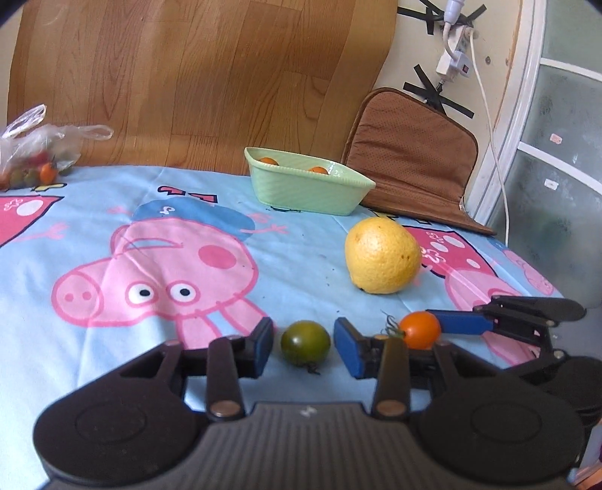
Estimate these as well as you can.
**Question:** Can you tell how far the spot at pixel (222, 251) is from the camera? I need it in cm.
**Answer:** 23.2cm, roughly.

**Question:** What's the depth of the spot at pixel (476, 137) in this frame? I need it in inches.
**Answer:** 23.7in or so.

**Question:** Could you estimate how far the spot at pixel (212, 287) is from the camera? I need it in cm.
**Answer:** About 18.9cm.

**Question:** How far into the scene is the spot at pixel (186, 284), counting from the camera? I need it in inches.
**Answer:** 7.3in from the camera.

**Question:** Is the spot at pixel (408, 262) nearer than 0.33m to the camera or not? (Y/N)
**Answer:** Y

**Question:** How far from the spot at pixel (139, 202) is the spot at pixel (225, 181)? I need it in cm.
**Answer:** About 15.3cm.

